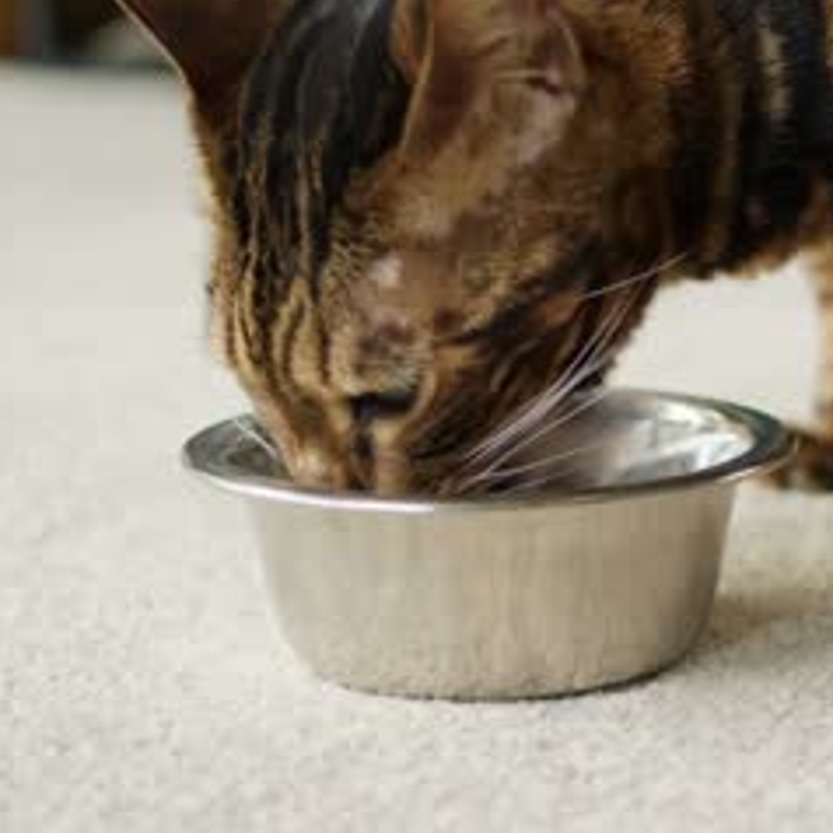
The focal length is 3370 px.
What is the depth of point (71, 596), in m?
0.831
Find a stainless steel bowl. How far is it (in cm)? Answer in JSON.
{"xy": [509, 554], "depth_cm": 74.1}
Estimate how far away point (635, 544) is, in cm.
75.6
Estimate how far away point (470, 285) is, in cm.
74.1
